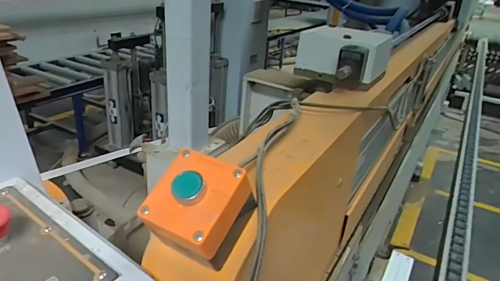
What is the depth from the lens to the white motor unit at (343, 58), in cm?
77.2
